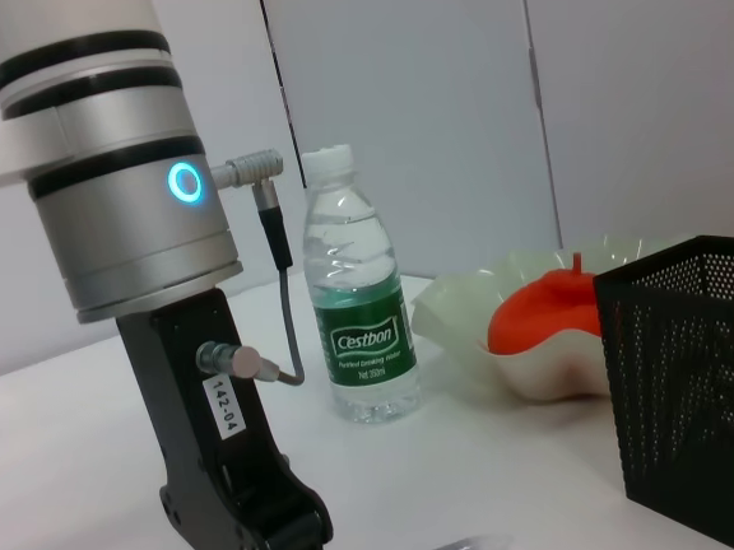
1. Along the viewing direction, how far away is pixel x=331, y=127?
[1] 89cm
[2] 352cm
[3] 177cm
1
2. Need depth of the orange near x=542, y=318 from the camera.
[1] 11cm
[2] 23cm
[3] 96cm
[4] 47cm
4
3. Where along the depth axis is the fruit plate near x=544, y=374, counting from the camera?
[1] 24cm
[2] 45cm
2
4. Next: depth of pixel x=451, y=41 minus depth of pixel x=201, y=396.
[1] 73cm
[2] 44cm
2
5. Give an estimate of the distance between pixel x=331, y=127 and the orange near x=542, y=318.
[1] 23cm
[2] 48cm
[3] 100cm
2
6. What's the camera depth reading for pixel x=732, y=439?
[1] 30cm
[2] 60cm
1
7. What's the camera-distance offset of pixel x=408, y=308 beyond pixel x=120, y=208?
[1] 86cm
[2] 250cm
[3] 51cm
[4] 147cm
3
